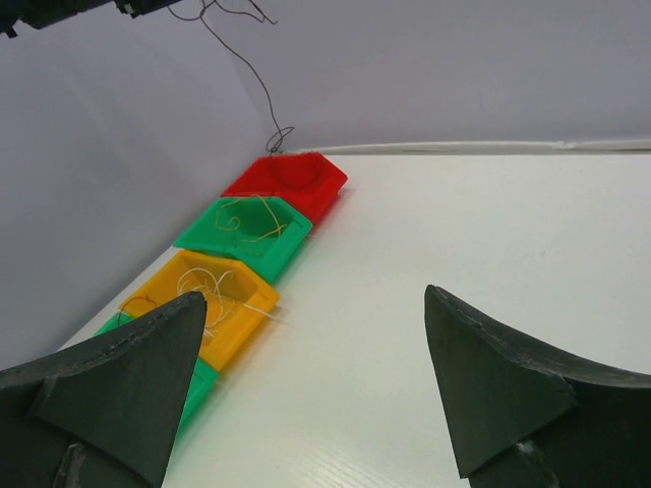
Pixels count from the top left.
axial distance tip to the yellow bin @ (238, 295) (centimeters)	21.7
